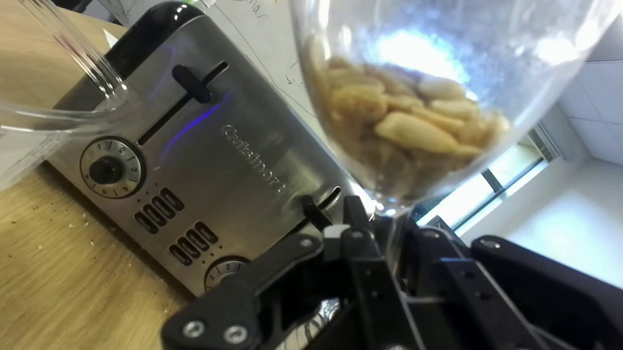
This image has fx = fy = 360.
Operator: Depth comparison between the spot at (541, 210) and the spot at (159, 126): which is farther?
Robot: The farther one is the spot at (541, 210).
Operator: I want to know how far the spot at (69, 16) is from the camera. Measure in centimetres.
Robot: It's roughly 67.0 centimeters from the lens.
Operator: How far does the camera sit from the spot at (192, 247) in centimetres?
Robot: Around 31.0 centimeters.
